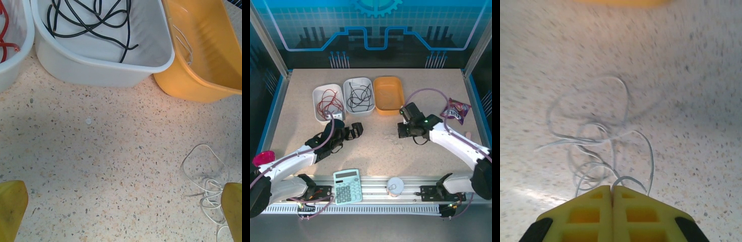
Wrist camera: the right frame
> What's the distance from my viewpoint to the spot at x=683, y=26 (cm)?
20.0 cm
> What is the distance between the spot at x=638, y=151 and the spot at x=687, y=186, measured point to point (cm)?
5.8 cm
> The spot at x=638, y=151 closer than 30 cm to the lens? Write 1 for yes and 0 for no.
1
